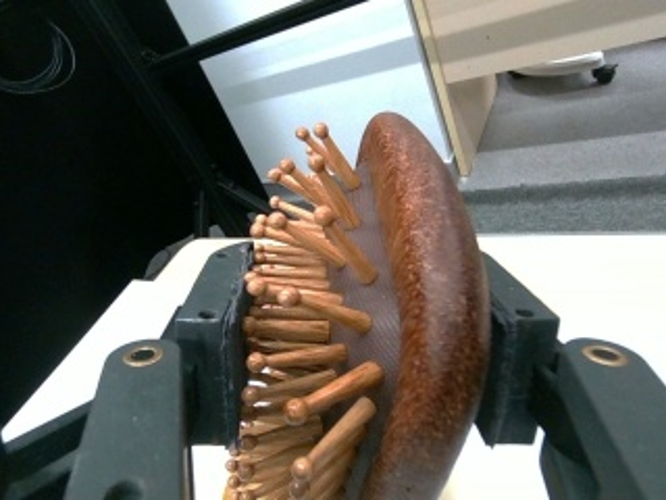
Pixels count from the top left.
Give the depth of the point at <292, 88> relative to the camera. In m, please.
1.46
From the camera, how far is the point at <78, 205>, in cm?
130
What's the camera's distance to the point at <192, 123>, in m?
1.40
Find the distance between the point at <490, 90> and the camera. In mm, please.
1697
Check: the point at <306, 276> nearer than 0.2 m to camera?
yes
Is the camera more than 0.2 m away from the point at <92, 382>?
yes
